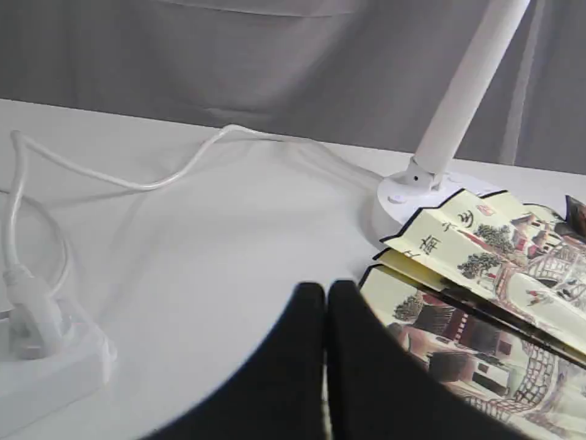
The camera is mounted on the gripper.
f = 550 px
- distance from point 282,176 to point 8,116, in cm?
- 32.5 centimetres
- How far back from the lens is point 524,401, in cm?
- 35.5 centimetres
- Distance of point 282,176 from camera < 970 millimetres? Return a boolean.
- true
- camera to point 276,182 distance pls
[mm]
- 574 millimetres
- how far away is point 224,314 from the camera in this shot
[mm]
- 400 millimetres
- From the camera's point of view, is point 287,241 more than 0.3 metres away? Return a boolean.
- true
